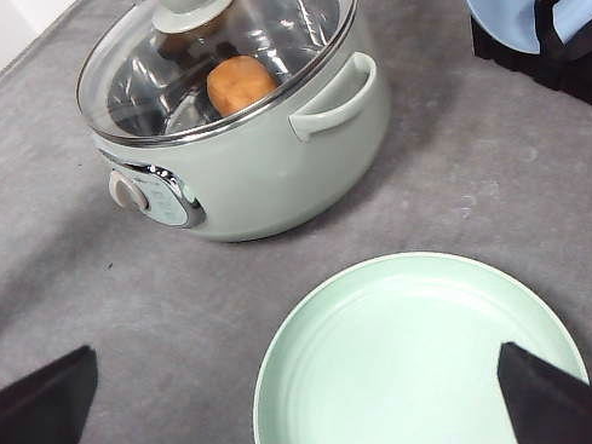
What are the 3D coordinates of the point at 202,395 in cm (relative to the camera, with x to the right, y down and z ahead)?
(-6.9, 12.8, 40.4)

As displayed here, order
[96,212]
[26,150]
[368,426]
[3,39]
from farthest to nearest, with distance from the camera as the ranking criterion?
[3,39] > [26,150] > [96,212] > [368,426]

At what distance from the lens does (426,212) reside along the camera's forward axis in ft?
1.434

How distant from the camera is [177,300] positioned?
0.467 m

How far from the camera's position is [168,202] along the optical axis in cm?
41.9

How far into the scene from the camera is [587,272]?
36.4cm

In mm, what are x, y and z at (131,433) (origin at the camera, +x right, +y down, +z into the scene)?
(-121, 156, 404)

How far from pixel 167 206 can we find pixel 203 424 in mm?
164

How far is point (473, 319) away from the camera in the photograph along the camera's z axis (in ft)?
1.186

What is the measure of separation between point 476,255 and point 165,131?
29.9 cm

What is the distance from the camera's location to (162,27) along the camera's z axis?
0.416m

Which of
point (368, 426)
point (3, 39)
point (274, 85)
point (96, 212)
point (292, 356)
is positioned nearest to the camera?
point (368, 426)

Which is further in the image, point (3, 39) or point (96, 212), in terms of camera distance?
point (3, 39)

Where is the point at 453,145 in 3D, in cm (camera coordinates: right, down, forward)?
(13.5, -6.5, 47.0)

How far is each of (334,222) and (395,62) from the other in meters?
0.205

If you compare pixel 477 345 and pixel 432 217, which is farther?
pixel 432 217

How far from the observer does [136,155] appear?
1.317 feet

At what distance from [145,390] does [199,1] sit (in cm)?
29.5

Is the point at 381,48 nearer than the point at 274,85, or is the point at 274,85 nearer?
the point at 274,85

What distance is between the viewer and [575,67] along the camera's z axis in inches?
17.99

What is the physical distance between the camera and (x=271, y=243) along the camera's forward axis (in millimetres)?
471

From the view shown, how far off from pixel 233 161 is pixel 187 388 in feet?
0.573

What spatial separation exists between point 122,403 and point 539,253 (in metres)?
0.328
